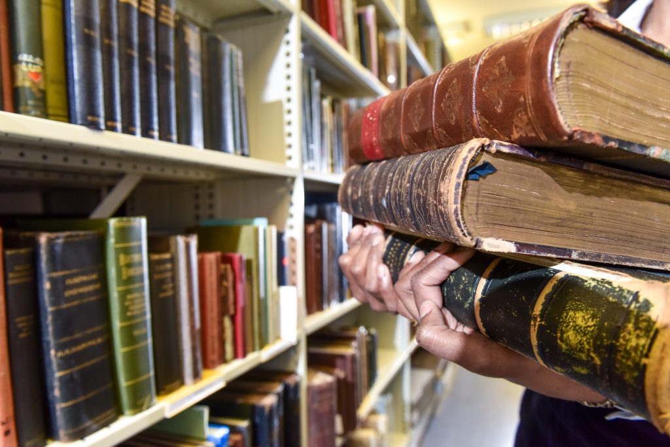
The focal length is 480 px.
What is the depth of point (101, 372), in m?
0.560
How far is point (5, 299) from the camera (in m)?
0.491
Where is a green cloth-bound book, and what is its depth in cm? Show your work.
Position in the image: (123, 303)
Endpoints: (105, 220), (147, 408)
Apparent size = √((147 - 105)² + (408 - 220)²) = 193 px
Actual size ≈ 23.7 cm
Depth = focal length · actual size / apparent size = 480 · 23.7 / 193 = 58.9 cm
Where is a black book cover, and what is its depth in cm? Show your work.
Position in the image: (75, 334)
Endpoints: (67, 233), (83, 436)
Apparent size = √((83 - 67)² + (436 - 233)²) = 204 px
Actual size ≈ 22.6 cm
Depth = focal length · actual size / apparent size = 480 · 22.6 / 204 = 53.2 cm
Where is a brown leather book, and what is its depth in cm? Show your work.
Position in the image: (210, 307)
Endpoints: (208, 251), (212, 366)
Apparent size = √((212 - 208)² + (366 - 251)²) = 115 px
Actual size ≈ 17.7 cm
Depth = focal length · actual size / apparent size = 480 · 17.7 / 115 = 73.9 cm
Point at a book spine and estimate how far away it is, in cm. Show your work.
Position in the image: (472, 101)
Endpoints: (349, 145), (582, 15)
Apparent size = √((582 - 349)² + (145 - 15)²) = 267 px
Actual size ≈ 22.4 cm
Depth = focal length · actual size / apparent size = 480 · 22.4 / 267 = 40.3 cm
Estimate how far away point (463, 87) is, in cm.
41.3
